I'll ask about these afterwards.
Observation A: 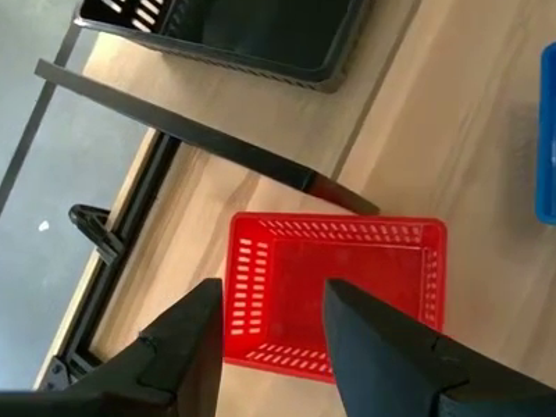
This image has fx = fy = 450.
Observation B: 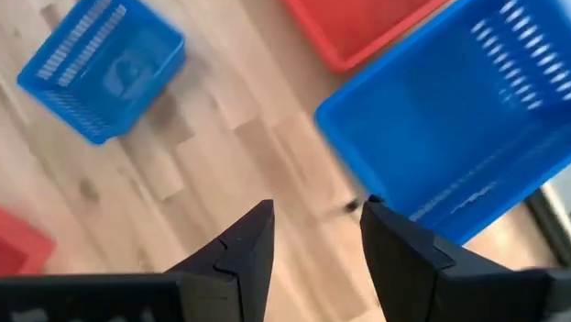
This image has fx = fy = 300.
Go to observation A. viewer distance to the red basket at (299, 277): 380mm
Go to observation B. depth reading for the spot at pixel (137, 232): 377mm
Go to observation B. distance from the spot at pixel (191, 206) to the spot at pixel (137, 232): 75mm
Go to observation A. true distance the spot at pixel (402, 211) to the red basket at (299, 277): 98mm
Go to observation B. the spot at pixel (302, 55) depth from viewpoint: 373mm
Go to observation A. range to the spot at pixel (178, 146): 443mm
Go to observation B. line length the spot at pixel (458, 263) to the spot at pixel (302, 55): 349mm
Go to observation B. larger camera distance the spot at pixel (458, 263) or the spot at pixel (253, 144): the spot at pixel (253, 144)
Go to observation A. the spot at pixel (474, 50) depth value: 366mm
